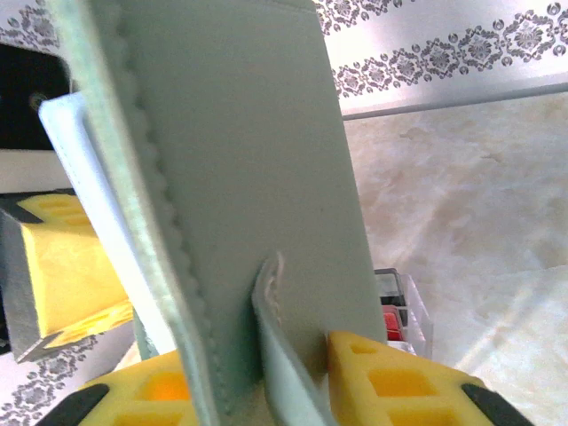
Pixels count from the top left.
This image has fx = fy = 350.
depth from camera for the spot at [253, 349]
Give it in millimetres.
Its depth is about 70 mm.

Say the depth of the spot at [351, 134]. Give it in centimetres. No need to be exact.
Looks like 70 cm.

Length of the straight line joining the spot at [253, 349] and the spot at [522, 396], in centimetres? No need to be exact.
Best guess: 32 cm.

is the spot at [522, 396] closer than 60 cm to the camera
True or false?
true

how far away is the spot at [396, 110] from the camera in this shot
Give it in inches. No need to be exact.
Around 26 in.

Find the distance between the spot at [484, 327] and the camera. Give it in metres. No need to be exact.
The camera is 0.34 m from the spot at [484, 327].

